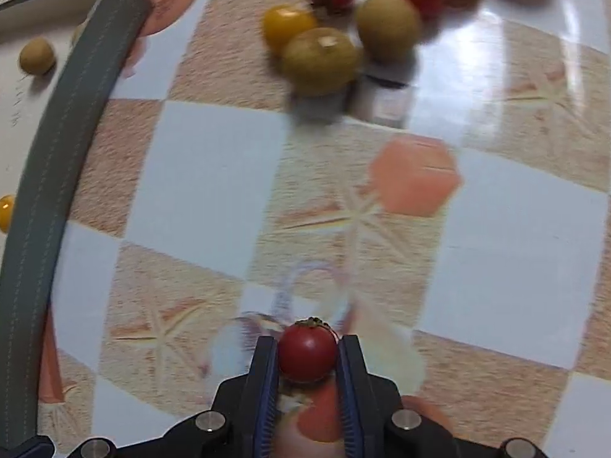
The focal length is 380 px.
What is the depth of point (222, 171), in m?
0.146
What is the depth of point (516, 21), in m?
0.120
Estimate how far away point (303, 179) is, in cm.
13.8
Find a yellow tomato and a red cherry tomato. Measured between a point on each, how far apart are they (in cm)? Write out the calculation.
Yellow tomato: at (287, 24), depth: about 12.5 cm
Red cherry tomato: at (307, 352), depth: about 11.6 cm
Gap in the image plane: about 11.8 cm
Depth gap = 12.5 - 11.6 = 0.9 cm
Distance = sqrt(gap in the image plane^2 + depth gap^2) = sqrt(11.8^2 + 0.9^2) = 11.8 cm
